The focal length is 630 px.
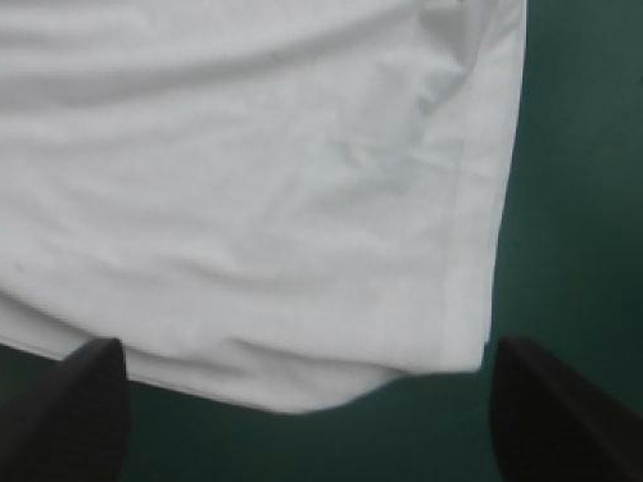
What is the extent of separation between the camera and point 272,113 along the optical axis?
0.316 m

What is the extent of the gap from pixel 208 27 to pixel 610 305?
25.3 cm

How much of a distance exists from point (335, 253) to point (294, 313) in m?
0.036

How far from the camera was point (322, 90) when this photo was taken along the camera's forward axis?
1.058ft

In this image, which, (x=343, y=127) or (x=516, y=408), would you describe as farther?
(x=343, y=127)

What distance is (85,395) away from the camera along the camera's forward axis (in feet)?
0.325

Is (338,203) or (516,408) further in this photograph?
(338,203)

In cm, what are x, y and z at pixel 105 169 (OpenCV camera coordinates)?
(-10.3, -3.4, 30.2)

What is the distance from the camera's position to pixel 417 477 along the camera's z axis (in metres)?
0.324

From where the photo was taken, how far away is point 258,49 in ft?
1.045

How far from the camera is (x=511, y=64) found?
0.338m

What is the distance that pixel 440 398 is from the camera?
326 mm

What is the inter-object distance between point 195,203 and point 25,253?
0.079 metres

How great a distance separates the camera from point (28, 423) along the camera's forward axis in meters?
0.086

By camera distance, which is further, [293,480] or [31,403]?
[293,480]

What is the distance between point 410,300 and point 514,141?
10.1 centimetres

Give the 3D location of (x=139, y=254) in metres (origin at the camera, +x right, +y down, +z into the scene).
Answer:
(-0.087, 0.006, 0.301)

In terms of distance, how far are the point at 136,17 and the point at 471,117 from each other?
0.176 metres

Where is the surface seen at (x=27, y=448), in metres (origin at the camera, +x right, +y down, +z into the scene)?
(-0.037, 0.026, 0.082)

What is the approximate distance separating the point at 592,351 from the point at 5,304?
288 millimetres

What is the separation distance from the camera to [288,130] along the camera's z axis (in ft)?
1.038
